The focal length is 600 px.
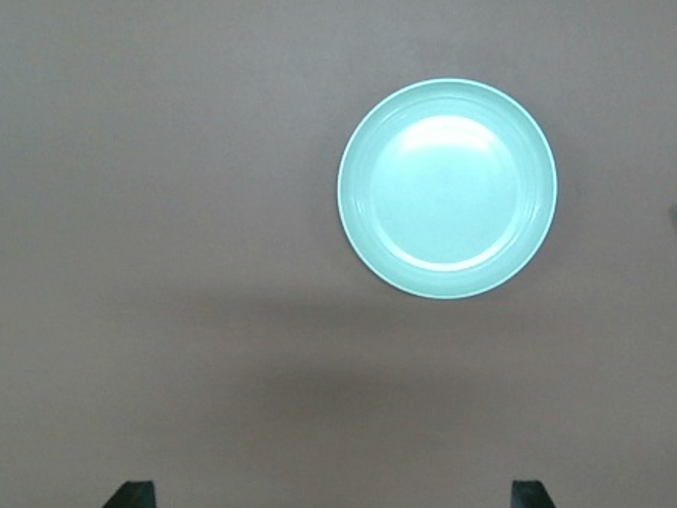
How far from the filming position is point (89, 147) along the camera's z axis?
57.7 cm

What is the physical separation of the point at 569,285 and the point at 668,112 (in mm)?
184

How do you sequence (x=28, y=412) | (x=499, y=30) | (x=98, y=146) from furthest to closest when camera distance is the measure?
1. (x=28, y=412)
2. (x=98, y=146)
3. (x=499, y=30)

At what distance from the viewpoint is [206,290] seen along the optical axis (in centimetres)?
59.0

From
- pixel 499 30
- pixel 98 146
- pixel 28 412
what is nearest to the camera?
pixel 499 30

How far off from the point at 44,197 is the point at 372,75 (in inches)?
13.06

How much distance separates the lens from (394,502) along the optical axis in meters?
0.61

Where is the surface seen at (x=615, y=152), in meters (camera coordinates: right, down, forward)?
(0.260, -0.095, 0.548)

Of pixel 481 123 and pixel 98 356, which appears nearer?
pixel 481 123

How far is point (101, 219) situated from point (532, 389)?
45.1 centimetres

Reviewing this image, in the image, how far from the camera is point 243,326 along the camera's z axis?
0.59 m

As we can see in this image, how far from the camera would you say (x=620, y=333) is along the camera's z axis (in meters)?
0.57

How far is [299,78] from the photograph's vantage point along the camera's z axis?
0.56 metres

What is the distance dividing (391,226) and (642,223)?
240 mm

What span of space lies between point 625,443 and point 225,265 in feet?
1.44

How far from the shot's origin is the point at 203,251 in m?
0.58

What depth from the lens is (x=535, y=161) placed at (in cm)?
53.6

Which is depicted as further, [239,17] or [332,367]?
[332,367]

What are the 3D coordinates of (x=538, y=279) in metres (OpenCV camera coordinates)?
(0.193, 0.025, 0.569)

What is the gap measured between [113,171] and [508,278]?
0.39m

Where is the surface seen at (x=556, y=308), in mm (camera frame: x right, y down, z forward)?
(213, 54, 571)

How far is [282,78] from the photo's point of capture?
558 mm
